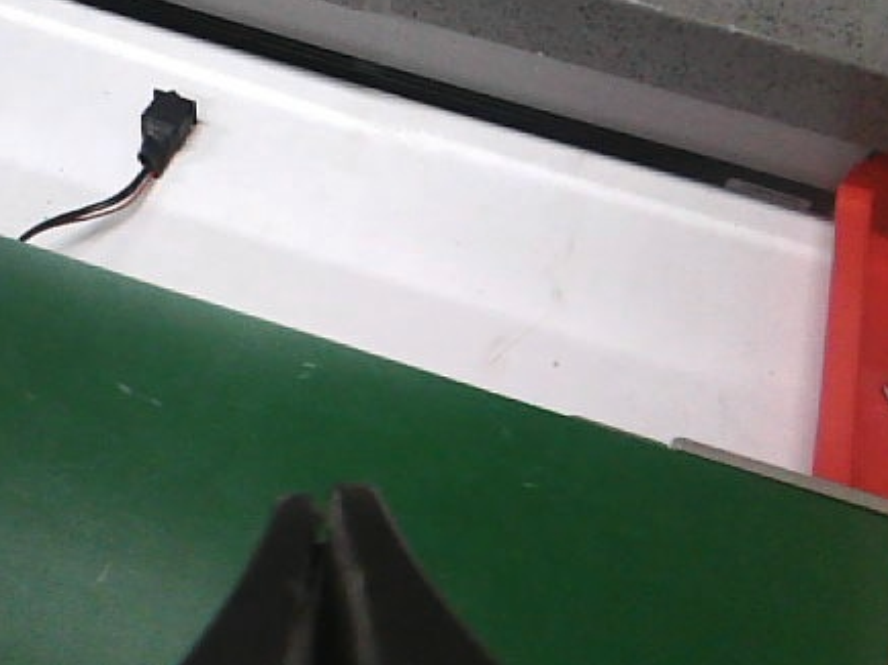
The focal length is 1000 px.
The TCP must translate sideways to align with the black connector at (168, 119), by 2.7 in to the left.
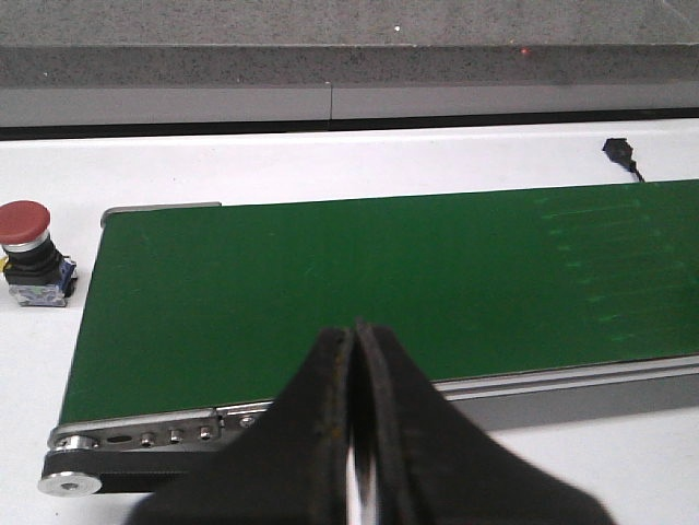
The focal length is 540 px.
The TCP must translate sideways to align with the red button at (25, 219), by 8.2 in to the left.
